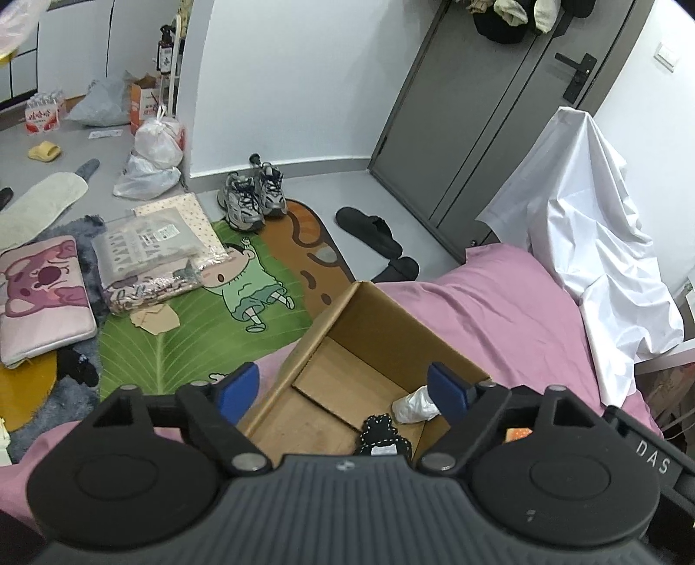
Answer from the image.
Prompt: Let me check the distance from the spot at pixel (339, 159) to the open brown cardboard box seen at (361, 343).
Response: 1.222 m

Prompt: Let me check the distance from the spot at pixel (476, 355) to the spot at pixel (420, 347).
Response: 0.146 m

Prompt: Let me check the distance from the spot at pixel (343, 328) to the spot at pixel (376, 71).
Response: 1.179 m

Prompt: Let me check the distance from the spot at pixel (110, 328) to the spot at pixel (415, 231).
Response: 1.146 m

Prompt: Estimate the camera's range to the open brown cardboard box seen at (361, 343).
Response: 0.303 m

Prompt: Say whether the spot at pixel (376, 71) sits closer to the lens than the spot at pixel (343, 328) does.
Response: No

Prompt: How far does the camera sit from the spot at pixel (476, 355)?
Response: 0.374 m

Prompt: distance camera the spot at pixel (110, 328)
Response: 0.632 m

